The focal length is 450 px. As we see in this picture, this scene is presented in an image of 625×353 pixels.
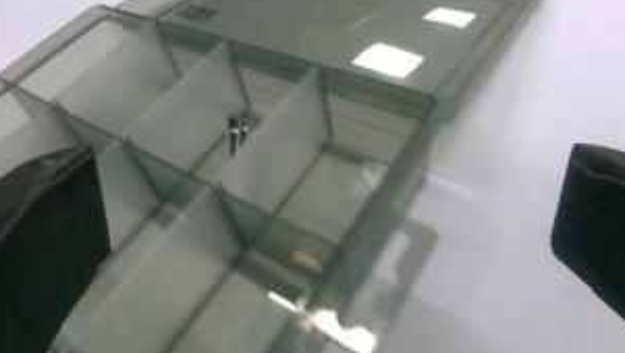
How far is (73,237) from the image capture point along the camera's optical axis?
78 millimetres

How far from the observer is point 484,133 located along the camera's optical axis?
19.5cm

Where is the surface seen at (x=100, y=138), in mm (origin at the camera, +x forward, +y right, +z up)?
(176, -84, 15)

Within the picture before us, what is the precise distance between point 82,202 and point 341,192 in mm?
118

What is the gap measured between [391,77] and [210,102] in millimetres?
89

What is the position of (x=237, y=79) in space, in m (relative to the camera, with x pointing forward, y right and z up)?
(0.207, -0.035, 0.045)

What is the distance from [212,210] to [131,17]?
0.13m

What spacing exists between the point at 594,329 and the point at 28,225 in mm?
154

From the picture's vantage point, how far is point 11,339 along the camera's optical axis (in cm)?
6.2

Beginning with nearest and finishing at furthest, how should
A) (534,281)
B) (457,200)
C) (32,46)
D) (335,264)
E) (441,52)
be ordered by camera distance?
(335,264)
(534,281)
(457,200)
(441,52)
(32,46)

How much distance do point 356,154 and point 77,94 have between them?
4.93 inches

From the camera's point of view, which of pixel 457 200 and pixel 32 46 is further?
pixel 32 46

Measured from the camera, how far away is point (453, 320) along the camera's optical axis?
149mm

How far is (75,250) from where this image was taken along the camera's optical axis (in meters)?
0.08

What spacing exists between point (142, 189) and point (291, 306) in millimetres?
78

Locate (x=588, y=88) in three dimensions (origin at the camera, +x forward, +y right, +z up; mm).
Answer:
(201, 121, 39)

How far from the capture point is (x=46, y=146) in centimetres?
18.8

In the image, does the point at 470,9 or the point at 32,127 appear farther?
the point at 470,9

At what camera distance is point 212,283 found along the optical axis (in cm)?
16.3

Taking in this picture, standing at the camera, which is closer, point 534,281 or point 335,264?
point 335,264

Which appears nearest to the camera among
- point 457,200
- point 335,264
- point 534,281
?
point 335,264

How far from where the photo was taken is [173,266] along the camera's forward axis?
0.464 ft

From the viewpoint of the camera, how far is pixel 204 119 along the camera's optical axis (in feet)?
0.65
